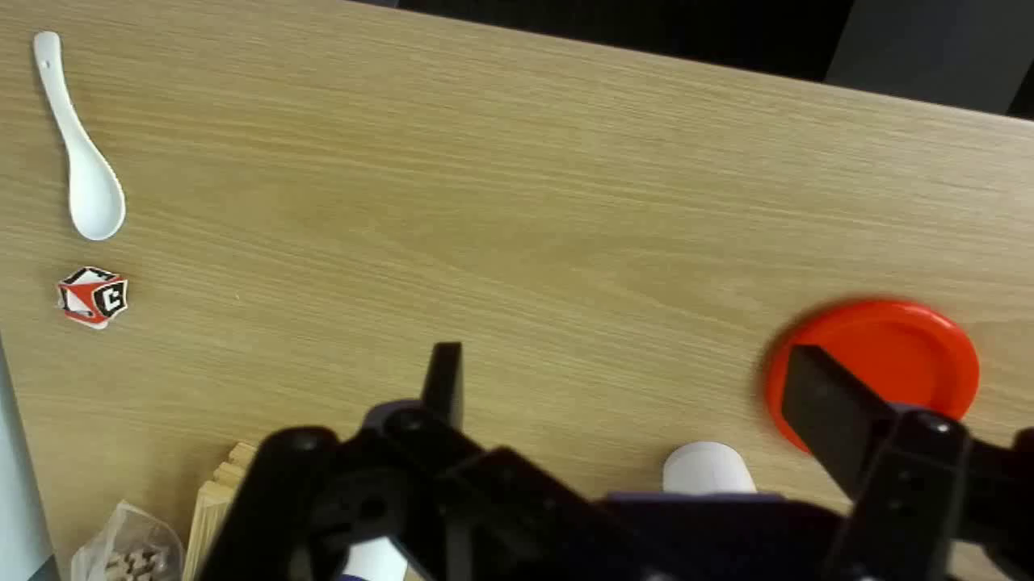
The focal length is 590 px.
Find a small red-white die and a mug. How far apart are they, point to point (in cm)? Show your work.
Small red-white die: pixel (92, 297), depth: about 45.2 cm
Mug: pixel (704, 467), depth: about 43.8 cm
Offset across the image: about 47.8 cm
Depth offset = 45.2 - 43.8 = 1.4 cm
Distance = sqrt(offset across the image^2 + depth offset^2) = sqrt(47.8^2 + 1.4^2) = 47.8 cm
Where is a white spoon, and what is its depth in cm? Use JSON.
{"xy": [92, 177], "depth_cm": 43.8}
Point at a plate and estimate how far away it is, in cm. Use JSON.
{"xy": [912, 355], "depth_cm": 41.3}
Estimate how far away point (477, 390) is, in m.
0.477
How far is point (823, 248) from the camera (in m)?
0.395
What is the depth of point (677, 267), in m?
0.413
